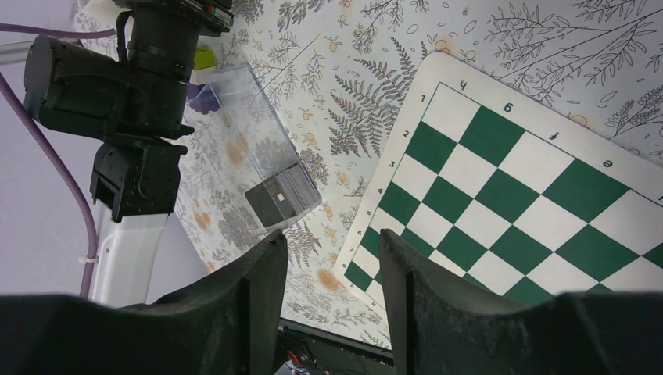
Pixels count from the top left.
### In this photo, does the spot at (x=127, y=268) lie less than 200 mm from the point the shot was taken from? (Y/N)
N

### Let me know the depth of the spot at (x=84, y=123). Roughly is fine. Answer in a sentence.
Seen from the camera, the spot at (x=84, y=123) lies at a depth of 281 mm.

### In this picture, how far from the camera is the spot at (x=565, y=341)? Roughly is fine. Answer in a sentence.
The photo places the spot at (x=565, y=341) at a depth of 34 mm.

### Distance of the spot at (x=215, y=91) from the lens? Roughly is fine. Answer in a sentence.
Looking through the camera, the spot at (x=215, y=91) is about 459 mm away.

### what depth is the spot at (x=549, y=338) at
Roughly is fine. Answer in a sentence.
The estimated depth of the spot at (x=549, y=338) from the camera is 36 mm.

